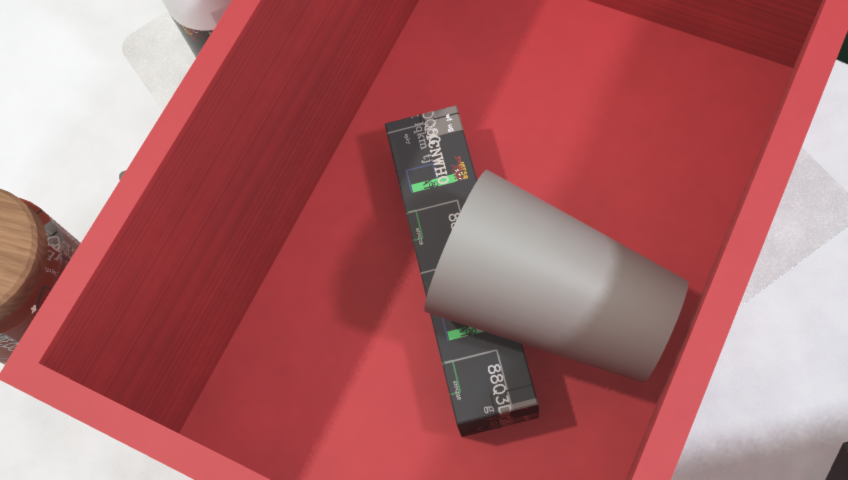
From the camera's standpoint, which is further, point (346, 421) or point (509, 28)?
point (509, 28)

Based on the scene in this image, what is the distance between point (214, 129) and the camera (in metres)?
0.47

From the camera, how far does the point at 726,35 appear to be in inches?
24.02

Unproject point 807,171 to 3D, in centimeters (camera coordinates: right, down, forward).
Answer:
(22.4, -4.0, 58.7)

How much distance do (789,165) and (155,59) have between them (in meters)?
0.43

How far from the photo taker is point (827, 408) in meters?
0.54

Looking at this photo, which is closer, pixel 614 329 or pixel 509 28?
pixel 614 329

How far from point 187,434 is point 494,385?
17.9 centimetres

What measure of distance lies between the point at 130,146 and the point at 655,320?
358 mm

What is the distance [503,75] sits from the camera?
24.78 inches

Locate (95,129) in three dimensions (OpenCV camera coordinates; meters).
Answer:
(-0.213, -0.072, 0.653)

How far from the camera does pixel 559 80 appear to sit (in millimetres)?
624

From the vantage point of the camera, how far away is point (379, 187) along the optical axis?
0.61 m

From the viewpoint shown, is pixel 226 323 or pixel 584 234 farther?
pixel 226 323

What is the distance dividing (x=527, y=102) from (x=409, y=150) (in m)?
0.09

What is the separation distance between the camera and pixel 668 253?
574 millimetres

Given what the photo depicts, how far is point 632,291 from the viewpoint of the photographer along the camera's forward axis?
1.546ft
